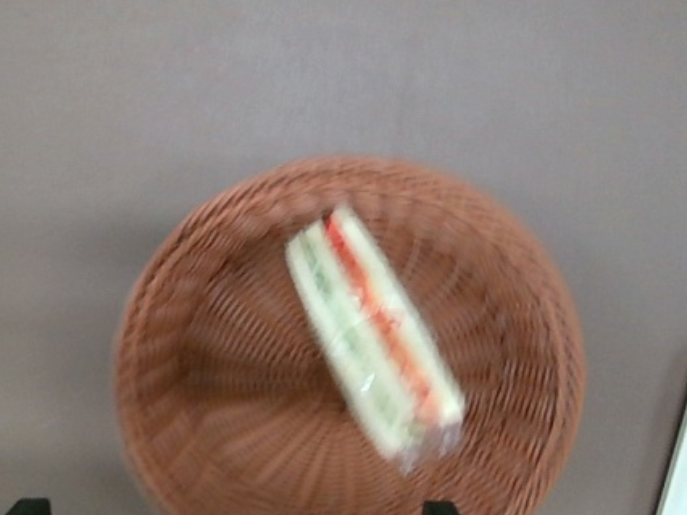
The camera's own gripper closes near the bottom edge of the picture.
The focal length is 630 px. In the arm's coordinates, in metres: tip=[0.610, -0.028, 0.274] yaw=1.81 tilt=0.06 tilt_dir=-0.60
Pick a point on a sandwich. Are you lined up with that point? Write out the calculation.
Sandwich: at (373, 331)
Where the gripper would land: (286, 304)
Gap right in the picture: about 0.051 m
Gap up in the picture: about 0.001 m
Picture right, in the arm's axes = (cos(yaw), sin(yaw)) = (cos(1.81), sin(1.81)) = (-0.237, 0.972)
Picture up, in the arm's axes = (-sin(yaw), cos(yaw)) = (-0.972, -0.237)
Move = gap right * picture right + gap up * picture up = 0.051 * (-0.237, 0.972) + 0.001 * (-0.972, -0.237) = (-0.013, 0.049) m
Goal = tip + move = (0.610, -0.028) + (-0.013, 0.049) = (0.597, 0.021) m
Length of the move = sqrt((-0.013)^2 + 0.049^2) = 0.051 m
Lined up (within 0.02 m)? 0.051 >= 0.02, so no
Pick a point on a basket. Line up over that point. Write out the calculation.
Basket: at (205, 396)
Where the gripper would land: (286, 304)
Gap right in the picture: about -0.058 m
Gap up in the picture: about -0.066 m
Picture right, in the arm's axes = (cos(yaw), sin(yaw)) = (cos(1.81), sin(1.81)) = (-0.237, 0.972)
Picture up, in the arm's axes = (-sin(yaw), cos(yaw)) = (-0.972, -0.237)
Move = gap right * picture right + gap up * picture up = -0.058 * (-0.237, 0.972) + (-0.066) * (-0.972, -0.237) = (0.078, -0.041) m
Goal = tip + move = (0.610, -0.028) + (0.078, -0.041) = (0.688, -0.069) m
Length of the move = sqrt(0.078^2 + (-0.041)^2) = 0.088 m
Already lined up (within 0.02 m)? 0.088 >= 0.02, so no
